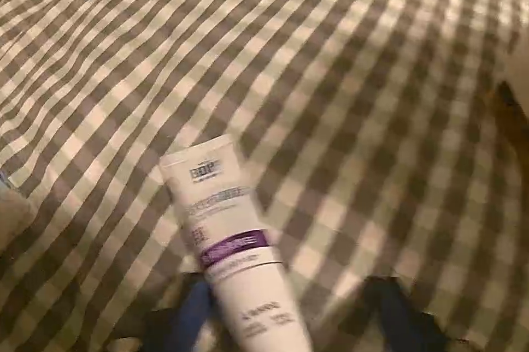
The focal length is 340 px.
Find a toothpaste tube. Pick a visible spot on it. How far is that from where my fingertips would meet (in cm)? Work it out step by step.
Where the fingertips would meet: at (296, 287), depth ~ 12.9 cm
Toothpaste tube: at (244, 269), depth ~ 11.1 cm
Forward = object depth - fingertip depth = 11.1 - 12.9 = -1.8 cm
Right of the fingertips ~ -1.8 cm
Down from the fingertips ~ -1.1 cm
Total distance = sqrt(forward**2 + right**2 + down**2) = sqrt((-1.8)**2 + (-1.8)**2 + (-1.1)**2) = 2.8 cm
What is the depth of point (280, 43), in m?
0.165
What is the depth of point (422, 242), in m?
0.121
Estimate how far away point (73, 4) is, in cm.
18.4
